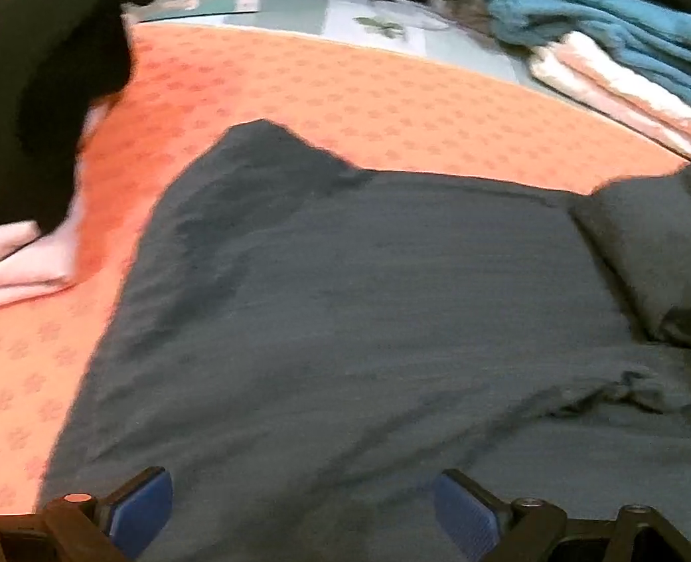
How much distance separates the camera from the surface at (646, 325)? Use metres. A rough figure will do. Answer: About 0.30 metres
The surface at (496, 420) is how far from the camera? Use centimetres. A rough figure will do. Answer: About 23 centimetres
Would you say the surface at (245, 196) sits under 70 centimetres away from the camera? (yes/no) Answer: Yes
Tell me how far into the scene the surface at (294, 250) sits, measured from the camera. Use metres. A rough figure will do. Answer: About 0.26 metres
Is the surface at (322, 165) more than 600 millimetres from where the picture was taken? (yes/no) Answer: No
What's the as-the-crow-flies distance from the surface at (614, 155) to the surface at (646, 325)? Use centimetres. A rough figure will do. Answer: About 22 centimetres
